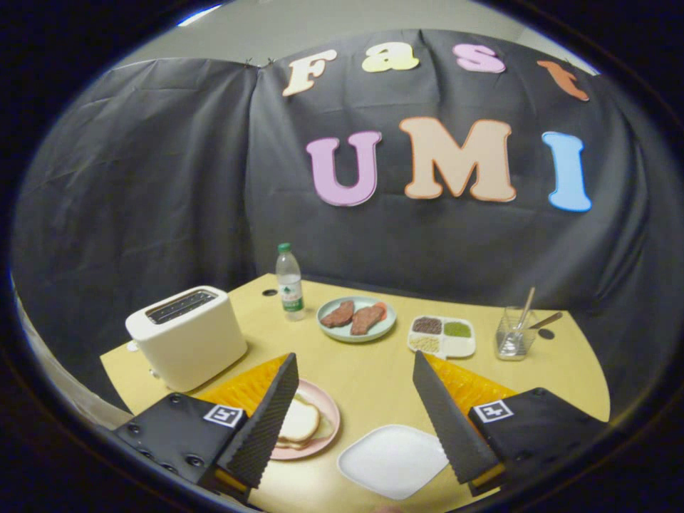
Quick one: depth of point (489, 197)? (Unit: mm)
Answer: Estimated at 573 mm.
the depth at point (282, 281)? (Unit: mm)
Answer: 585 mm, roughly.
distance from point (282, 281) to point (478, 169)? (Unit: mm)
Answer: I get 665 mm.
